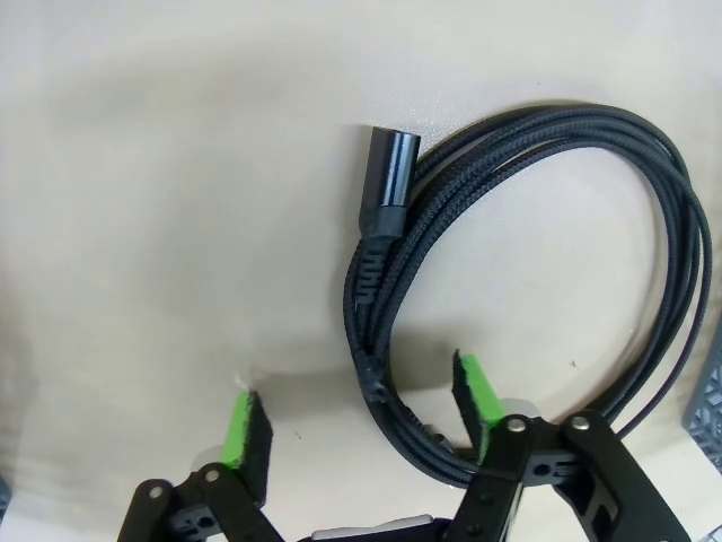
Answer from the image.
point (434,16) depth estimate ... 4.2 inches
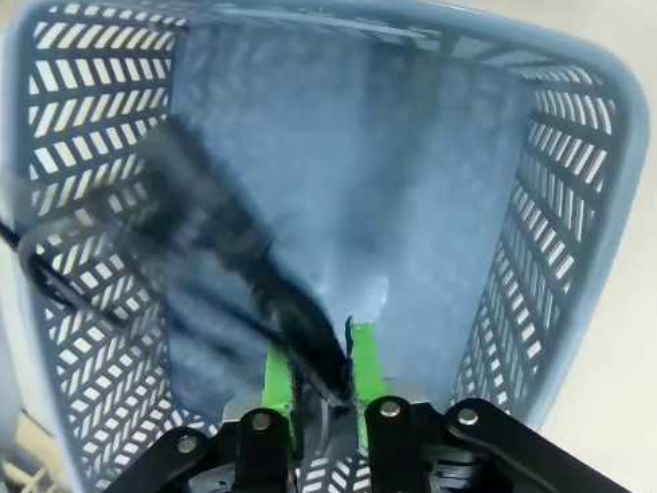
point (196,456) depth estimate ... 3.7 inches
